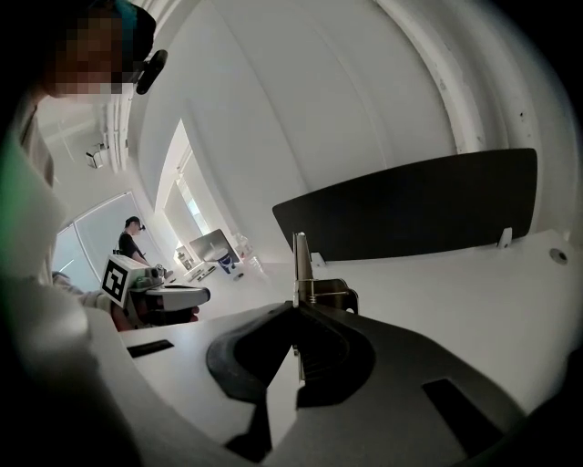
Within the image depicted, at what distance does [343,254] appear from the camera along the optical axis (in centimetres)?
43.3

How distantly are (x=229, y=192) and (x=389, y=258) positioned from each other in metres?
0.79

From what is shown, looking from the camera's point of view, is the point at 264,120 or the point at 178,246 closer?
the point at 264,120

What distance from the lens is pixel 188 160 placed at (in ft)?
3.21

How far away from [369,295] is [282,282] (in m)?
0.33

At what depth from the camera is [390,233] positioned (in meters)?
0.33

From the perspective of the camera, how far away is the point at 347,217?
1.207 ft

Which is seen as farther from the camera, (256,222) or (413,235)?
(256,222)

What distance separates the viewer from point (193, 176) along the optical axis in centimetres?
103.9

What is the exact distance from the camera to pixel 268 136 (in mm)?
463

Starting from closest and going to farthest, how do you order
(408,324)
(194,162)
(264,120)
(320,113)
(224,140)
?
(408,324) → (320,113) → (264,120) → (224,140) → (194,162)

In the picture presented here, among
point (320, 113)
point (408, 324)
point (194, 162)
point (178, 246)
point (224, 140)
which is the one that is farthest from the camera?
point (178, 246)

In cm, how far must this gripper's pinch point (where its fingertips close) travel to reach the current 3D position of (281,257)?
62.8

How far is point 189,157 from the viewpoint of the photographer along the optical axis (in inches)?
37.81

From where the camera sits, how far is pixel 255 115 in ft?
1.43

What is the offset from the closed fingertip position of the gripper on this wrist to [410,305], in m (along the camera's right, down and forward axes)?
(0.272, 0.113, 0.127)

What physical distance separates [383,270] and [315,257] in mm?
227

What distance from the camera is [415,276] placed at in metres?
0.28

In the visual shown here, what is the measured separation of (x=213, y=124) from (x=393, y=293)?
0.99 metres

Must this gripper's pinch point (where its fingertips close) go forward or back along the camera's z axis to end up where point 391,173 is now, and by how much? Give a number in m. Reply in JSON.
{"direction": "forward", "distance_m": 0.156}

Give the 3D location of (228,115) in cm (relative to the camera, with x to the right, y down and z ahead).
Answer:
(-29.7, -53.1, 47.7)

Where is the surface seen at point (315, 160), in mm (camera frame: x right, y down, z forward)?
(76, -246, 441)

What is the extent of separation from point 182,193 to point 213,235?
0.97 metres

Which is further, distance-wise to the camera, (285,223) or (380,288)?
(285,223)

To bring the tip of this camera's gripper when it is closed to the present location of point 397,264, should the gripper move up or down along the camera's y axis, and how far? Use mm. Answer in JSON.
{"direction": "down", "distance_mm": 42}

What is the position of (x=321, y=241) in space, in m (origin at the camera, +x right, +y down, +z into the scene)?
(0.091, 0.030, 0.449)

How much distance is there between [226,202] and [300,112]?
591 mm
